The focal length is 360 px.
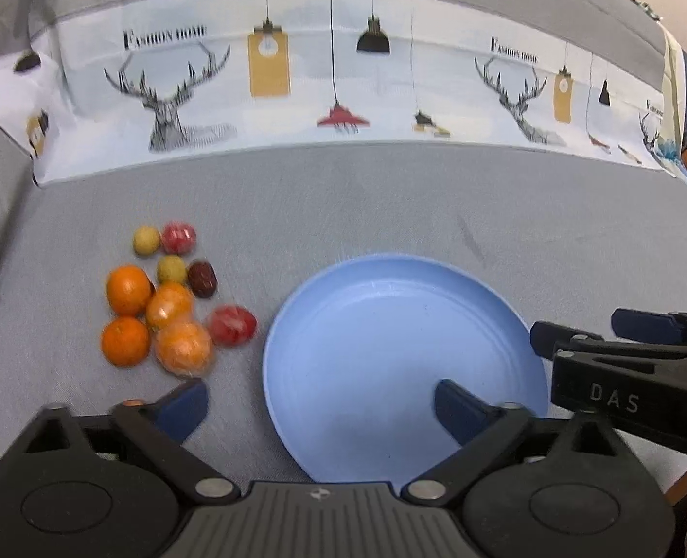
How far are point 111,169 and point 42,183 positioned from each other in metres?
0.107

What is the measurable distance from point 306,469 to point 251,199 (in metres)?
0.273

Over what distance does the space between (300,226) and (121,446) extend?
285mm

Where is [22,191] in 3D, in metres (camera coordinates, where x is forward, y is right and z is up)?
(0.292, -0.376, 0.111)

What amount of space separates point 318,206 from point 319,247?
0.060 meters

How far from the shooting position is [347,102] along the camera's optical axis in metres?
0.512

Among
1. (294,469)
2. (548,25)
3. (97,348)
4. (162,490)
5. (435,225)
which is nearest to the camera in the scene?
(162,490)

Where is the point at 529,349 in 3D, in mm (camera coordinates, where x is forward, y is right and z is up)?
(246, 141, -52)

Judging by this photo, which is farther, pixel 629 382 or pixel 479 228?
pixel 479 228

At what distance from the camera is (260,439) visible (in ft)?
0.668

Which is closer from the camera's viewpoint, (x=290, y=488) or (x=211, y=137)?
(x=290, y=488)

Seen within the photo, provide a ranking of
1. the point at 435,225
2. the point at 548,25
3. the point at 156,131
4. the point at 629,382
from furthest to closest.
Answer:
the point at 548,25 → the point at 156,131 → the point at 435,225 → the point at 629,382

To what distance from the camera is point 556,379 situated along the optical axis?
0.120 meters

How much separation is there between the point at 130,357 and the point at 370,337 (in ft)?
0.564

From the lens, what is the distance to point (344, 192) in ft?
1.257

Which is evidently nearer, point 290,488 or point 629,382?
point 290,488

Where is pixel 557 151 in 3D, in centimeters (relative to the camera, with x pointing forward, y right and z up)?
(56.1, 40.1, 23.9)

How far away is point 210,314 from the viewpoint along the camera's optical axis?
0.803 feet

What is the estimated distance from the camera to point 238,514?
0.050 m

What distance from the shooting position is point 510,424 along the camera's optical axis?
8.1cm

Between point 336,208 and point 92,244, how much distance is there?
0.824 ft

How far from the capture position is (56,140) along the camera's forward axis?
0.373m

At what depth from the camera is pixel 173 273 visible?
10.48 inches
